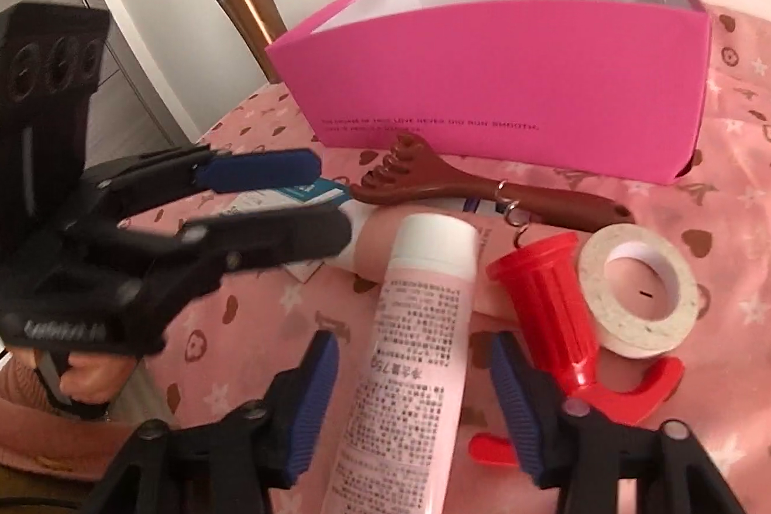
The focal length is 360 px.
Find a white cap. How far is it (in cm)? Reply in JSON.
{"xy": [434, 244], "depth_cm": 13.8}
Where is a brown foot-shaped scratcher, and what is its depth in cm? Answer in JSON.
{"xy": [461, 187], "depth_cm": 17.7}
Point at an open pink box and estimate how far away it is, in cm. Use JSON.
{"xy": [513, 76], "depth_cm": 16.7}
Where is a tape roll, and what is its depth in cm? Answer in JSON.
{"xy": [636, 286], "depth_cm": 13.3}
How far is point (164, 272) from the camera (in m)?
0.080
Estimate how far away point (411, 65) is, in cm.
19.1
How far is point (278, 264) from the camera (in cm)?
10.5
